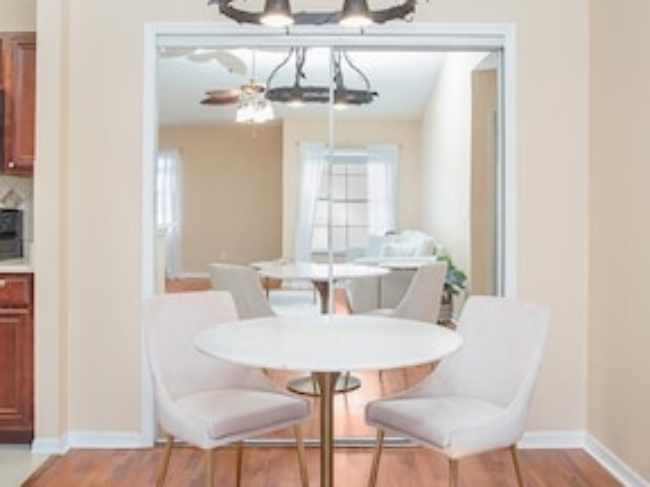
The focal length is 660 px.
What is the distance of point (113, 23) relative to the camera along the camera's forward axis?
11.1ft

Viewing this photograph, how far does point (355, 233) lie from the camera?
354cm

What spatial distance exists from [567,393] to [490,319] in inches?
40.0

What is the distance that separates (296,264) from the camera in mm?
3538

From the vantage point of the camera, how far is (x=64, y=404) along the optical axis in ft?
11.2

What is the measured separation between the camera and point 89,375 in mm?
3454

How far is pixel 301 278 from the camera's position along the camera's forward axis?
3.50 m

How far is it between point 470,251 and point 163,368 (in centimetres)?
178

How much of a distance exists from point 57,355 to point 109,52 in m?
1.57

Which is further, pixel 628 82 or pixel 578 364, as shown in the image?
pixel 578 364

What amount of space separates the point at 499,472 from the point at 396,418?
0.98 m

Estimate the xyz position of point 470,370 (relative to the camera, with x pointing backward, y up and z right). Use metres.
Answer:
(-2.78, -0.53, 0.61)

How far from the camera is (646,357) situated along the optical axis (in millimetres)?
2846

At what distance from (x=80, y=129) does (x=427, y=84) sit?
1859 mm

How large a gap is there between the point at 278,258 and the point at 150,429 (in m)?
1.10

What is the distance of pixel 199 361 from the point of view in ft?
9.25

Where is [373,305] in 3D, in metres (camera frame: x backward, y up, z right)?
(-3.54, -0.33, 0.26)

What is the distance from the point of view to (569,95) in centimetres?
344

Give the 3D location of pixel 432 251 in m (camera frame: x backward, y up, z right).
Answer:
(-3.62, -0.04, 0.59)

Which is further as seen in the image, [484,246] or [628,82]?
[484,246]
